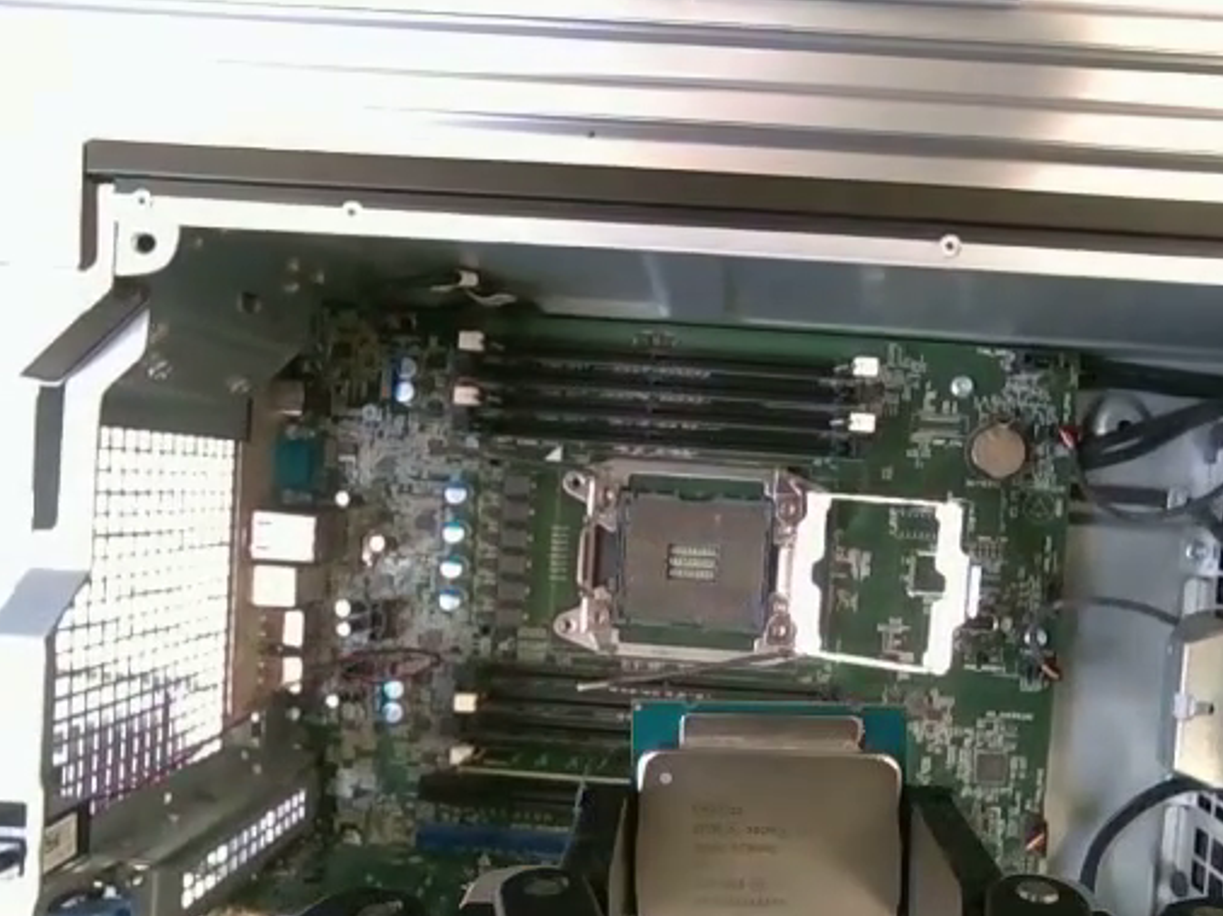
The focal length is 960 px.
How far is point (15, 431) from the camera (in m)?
0.240
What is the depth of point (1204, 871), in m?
0.370
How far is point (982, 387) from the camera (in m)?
0.369
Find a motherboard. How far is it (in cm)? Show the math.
Location: (607, 518)
Edge pixels: (323, 599), (1045, 637)
Size in pixels = √((1045 - 323)² + (637 - 599)²) = 723 px
True size ≈ 28.2 cm
Distance = focal length × true size / size in pixels = 960 × 28.2 / 723 = 37.4 cm
